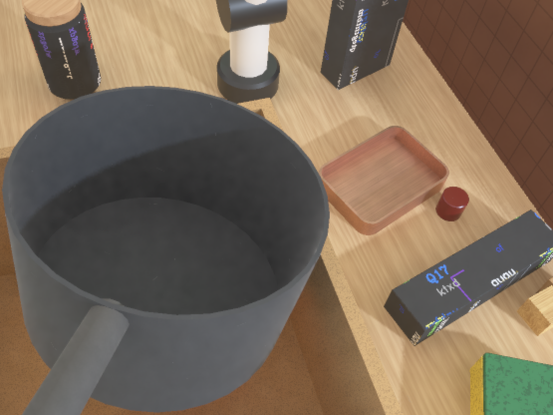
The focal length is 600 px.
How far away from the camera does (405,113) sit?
29.37 inches

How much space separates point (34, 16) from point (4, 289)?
28.6cm

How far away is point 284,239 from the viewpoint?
0.460 meters

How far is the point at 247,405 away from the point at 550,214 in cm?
54.4

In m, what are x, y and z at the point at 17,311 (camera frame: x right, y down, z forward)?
(-0.248, 0.100, 0.562)

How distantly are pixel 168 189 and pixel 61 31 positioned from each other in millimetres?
260

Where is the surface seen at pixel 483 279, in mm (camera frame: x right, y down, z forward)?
(198, 69, 574)

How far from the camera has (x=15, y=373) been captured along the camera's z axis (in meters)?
0.528

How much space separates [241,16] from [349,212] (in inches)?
9.30

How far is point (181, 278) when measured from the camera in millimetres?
458

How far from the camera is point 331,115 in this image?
29.00 inches

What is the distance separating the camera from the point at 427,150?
683mm

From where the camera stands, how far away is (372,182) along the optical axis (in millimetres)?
678

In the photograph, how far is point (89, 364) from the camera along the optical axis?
27.1cm

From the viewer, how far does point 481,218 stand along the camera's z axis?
0.662 m

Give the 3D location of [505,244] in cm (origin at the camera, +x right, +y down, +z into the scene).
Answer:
(22.7, 3.7, 59.8)
